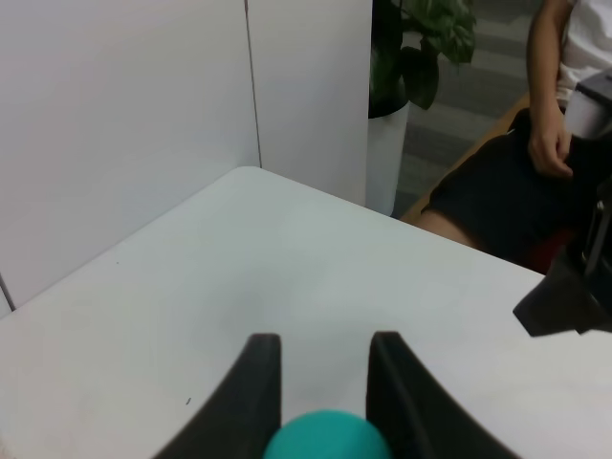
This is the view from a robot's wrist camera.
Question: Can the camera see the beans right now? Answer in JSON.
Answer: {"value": false}

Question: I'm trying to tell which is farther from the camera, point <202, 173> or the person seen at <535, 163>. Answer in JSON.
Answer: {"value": "person seen at <535, 163>"}

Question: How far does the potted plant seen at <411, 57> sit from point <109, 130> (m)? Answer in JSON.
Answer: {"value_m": 1.109}

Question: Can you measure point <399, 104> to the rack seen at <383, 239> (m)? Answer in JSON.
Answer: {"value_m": null}

